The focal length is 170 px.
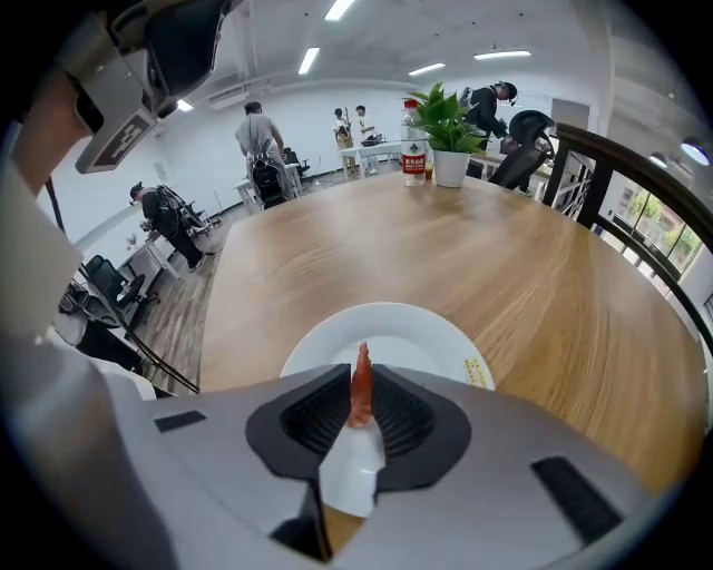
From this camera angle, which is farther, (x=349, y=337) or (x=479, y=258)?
(x=479, y=258)

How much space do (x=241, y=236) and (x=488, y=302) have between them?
0.493 metres

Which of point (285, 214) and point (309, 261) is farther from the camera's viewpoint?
point (285, 214)

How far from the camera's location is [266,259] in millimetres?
256

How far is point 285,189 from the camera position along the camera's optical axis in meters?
1.562

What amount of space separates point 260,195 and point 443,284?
203.3cm

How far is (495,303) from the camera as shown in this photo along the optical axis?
0.138 metres

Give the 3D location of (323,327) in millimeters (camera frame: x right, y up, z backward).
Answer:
(-30, -37, -136)

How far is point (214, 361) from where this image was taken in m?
0.136

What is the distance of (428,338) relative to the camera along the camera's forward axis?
123 mm

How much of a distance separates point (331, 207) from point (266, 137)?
1.740 m

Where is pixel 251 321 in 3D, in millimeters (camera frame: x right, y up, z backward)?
(-121, -42, -168)

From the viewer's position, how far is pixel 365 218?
11.82 inches

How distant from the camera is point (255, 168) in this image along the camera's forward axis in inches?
53.34

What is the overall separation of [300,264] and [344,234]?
0.295 feet

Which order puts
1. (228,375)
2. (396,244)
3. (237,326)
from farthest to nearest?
1. (396,244)
2. (237,326)
3. (228,375)

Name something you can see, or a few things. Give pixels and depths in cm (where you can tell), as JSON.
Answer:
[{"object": "shrimp", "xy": [362, 376]}, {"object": "white plate", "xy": [428, 333], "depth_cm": 12.5}]

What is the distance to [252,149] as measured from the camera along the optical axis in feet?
4.181
